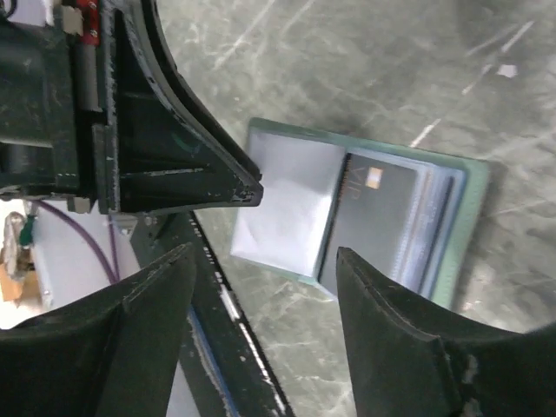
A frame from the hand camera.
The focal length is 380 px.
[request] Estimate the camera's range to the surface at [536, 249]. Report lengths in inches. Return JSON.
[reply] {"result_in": 6.8}
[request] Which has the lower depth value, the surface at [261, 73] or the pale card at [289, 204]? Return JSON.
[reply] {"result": "pale card at [289, 204]"}
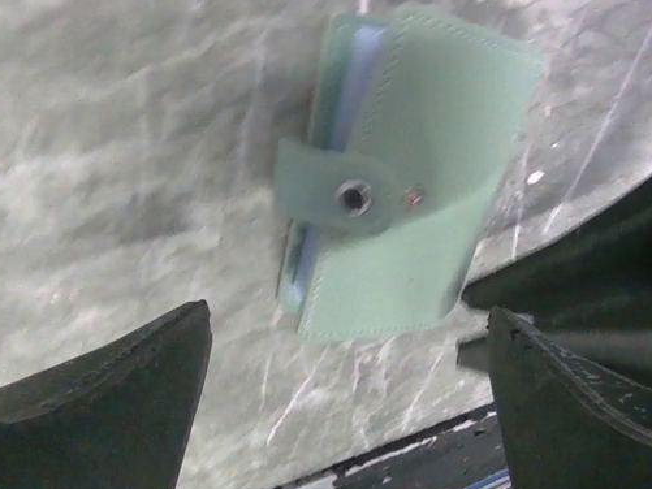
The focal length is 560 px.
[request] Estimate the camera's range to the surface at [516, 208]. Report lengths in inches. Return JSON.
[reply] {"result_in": 9.3}
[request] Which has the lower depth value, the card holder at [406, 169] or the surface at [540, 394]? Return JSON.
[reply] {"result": "surface at [540, 394]"}
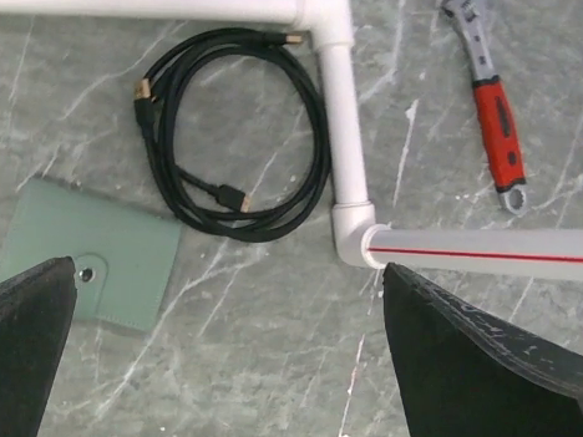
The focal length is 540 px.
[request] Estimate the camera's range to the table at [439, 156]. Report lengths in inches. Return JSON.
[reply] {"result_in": 19.8}
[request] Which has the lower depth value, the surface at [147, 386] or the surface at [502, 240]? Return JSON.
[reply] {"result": "surface at [502, 240]"}
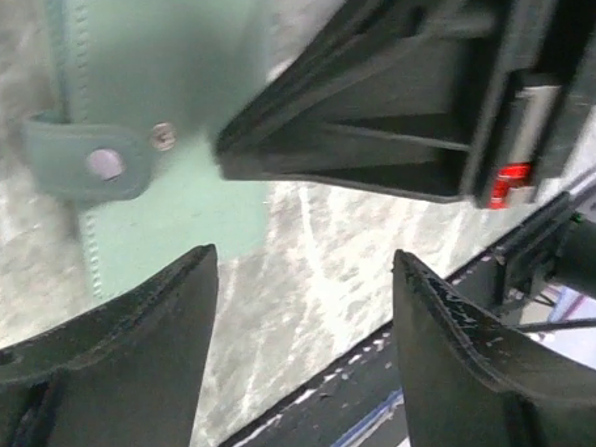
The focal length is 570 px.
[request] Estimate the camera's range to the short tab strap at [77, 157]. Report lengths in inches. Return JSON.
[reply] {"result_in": 6.0}
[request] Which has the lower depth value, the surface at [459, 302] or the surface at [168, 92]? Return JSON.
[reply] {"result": "surface at [459, 302]"}
